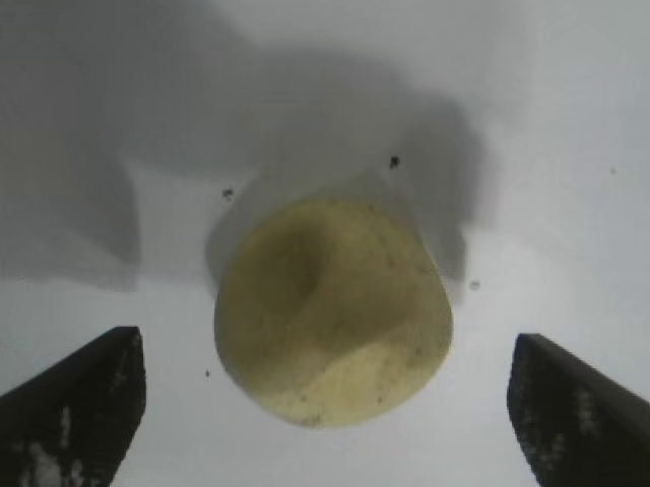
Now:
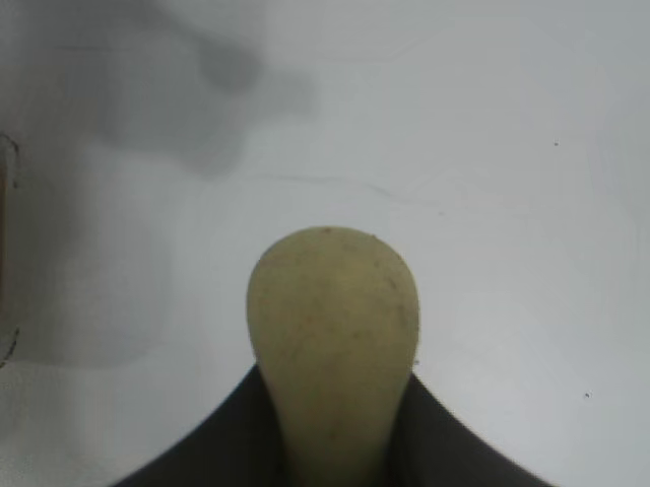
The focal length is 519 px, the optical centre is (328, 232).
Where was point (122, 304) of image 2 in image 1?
out of view
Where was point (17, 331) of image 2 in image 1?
out of view
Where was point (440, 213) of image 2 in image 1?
out of view
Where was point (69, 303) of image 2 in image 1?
out of view
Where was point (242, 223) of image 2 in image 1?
out of view
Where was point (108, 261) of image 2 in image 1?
out of view
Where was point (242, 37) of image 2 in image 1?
out of view
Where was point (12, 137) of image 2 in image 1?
out of view
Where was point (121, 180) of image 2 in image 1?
out of view
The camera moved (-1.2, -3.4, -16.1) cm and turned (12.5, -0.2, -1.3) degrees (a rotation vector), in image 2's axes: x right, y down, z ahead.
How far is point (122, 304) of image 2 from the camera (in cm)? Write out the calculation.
In image 1: out of view, so can't triangulate
Estimated depth ~ 29.6 cm
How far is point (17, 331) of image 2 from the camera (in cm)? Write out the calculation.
In image 1: out of view, so can't triangulate
Estimated depth ~ 29.7 cm
